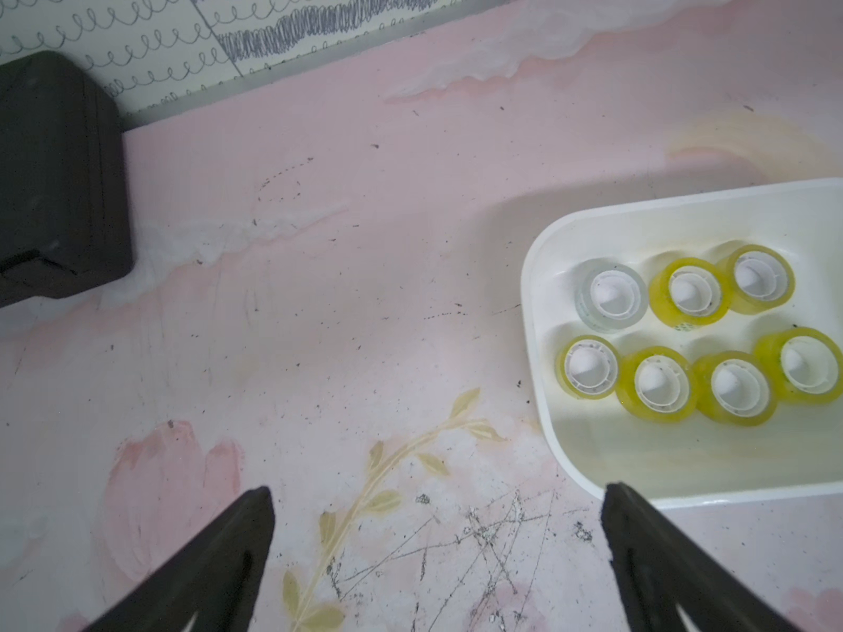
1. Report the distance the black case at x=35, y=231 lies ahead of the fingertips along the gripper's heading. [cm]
18.9 cm
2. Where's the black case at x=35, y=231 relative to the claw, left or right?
Left
